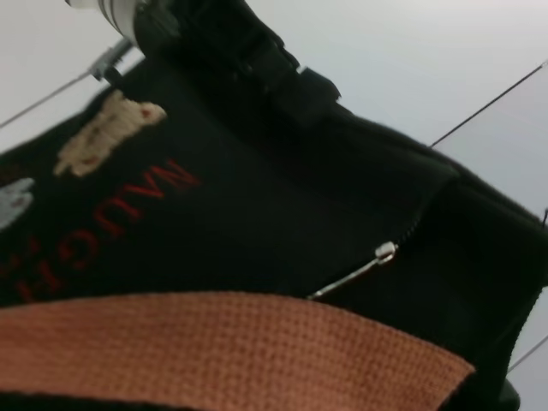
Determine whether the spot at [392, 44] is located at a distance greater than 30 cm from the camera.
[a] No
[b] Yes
b

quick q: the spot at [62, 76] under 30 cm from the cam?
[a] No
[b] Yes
a

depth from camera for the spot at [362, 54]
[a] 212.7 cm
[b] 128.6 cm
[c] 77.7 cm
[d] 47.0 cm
c

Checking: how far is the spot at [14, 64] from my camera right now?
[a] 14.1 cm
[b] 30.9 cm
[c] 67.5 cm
c

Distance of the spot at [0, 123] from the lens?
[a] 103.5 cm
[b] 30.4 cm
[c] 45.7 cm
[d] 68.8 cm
d

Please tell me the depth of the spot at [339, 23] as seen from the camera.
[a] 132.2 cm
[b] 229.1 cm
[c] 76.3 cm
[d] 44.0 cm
c

